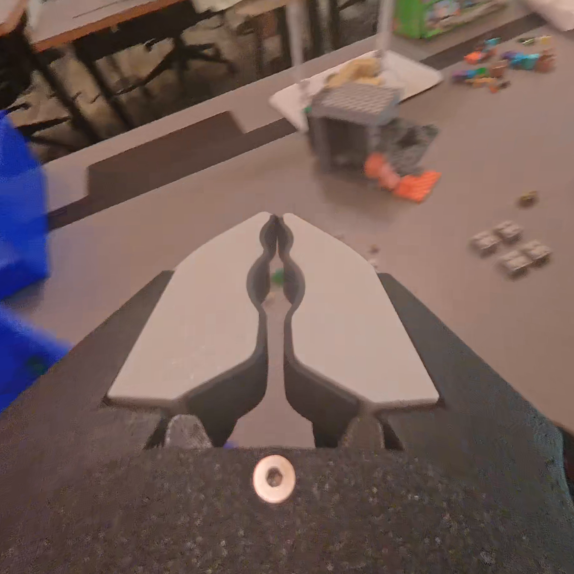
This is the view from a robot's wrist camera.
**Question:** Where along the depth axis is the point at column 83, row 102, counting from the camera (cm)? A rough figure will do.
**Answer:** Approx. 234 cm

**Question:** What's the z-distance of the grey table seen at column 503, row 336 from the camera (cm)? A rough figure will do.
**Answer:** Approx. 28 cm

**Question:** Depth estimate for the point at column 140, row 315, please. I need it in cm. A rough figure will do.
**Answer:** Approx. 8 cm

